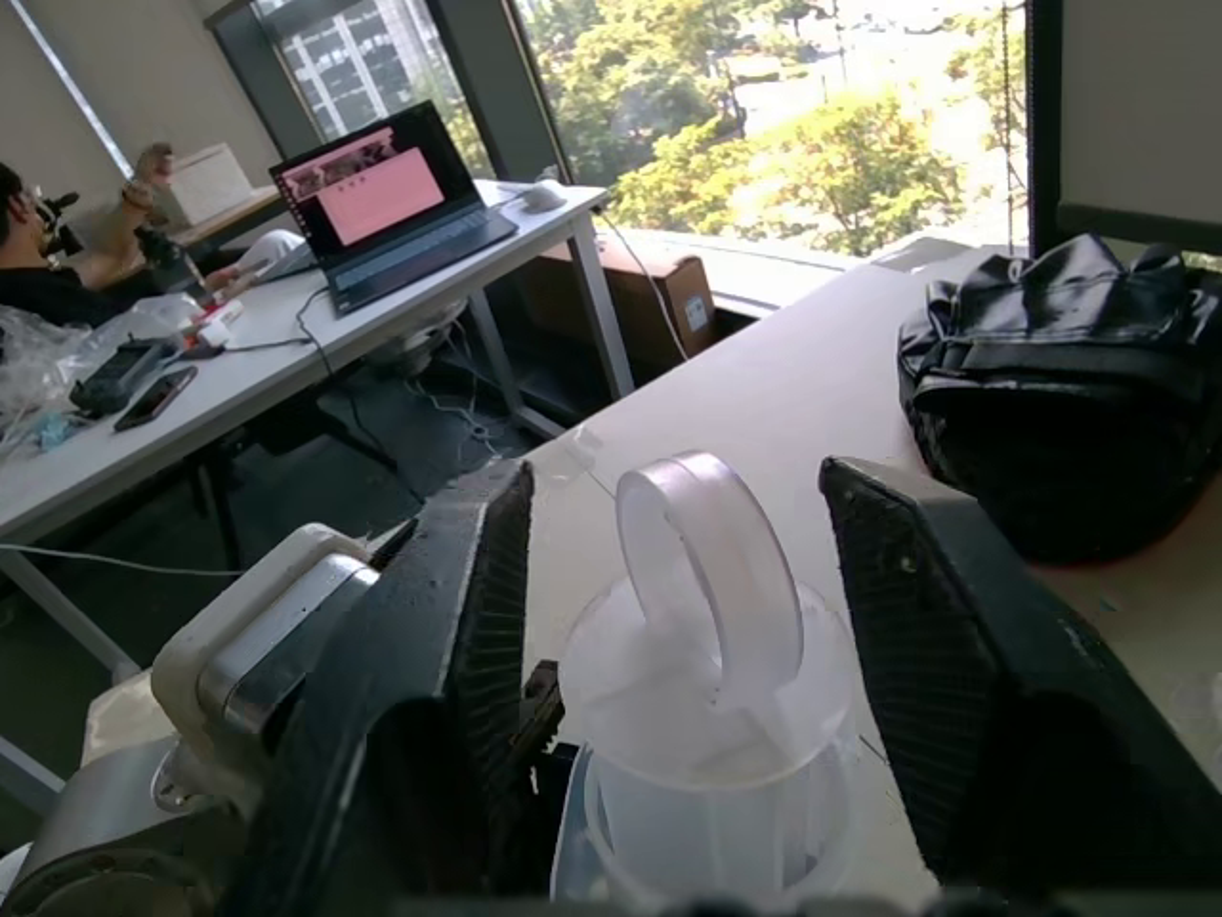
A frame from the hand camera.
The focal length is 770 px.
The distance between the lens and the laptop seen at (388, 209) is 1071 millimetres.
Width-wise, the laptop seen at (388, 209) comes in at 238 millimetres.
